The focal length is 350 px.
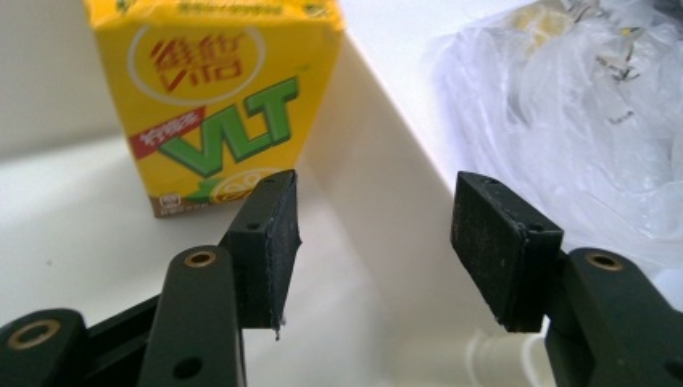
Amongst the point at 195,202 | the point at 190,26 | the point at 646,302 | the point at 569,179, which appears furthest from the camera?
the point at 569,179

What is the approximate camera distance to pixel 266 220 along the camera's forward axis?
0.254ft

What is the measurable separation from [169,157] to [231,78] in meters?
0.041

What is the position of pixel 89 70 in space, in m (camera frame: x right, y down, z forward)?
(-0.102, -0.050, 0.141)

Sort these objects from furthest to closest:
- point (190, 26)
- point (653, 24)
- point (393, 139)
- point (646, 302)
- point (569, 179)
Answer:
point (653, 24) → point (569, 179) → point (393, 139) → point (190, 26) → point (646, 302)

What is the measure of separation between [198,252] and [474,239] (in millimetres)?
67

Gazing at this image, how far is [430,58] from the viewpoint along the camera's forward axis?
27.7 cm

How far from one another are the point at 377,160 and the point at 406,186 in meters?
0.017

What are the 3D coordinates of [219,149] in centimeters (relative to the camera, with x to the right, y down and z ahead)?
(-4.5, -1.6, 13.1)

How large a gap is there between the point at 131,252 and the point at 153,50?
0.098 metres

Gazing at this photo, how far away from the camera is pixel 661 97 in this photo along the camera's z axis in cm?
33.2

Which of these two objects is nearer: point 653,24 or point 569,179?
point 569,179

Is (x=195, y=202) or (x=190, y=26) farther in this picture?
(x=195, y=202)

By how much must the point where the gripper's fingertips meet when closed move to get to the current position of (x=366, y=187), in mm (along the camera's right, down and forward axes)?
(1, -9, 46)

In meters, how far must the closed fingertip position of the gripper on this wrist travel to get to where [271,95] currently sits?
0.052

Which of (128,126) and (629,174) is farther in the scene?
(629,174)

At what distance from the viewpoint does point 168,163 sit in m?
0.127

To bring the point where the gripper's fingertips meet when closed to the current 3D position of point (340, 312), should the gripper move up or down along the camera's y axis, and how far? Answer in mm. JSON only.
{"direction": "down", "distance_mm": 51}

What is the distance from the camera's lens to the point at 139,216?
0.517 feet

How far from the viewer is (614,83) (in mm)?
270

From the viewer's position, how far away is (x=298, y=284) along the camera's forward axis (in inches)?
6.61

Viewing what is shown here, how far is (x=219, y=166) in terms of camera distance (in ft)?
0.464

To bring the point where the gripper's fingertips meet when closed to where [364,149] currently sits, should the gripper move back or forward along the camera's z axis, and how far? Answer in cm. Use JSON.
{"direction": "forward", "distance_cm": 3.7}

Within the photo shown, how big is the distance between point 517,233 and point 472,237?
0.019 metres

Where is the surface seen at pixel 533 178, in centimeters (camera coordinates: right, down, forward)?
(12.4, -0.9, 22.1)

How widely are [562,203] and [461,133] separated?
7.9 centimetres

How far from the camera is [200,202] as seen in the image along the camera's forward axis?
0.159 metres
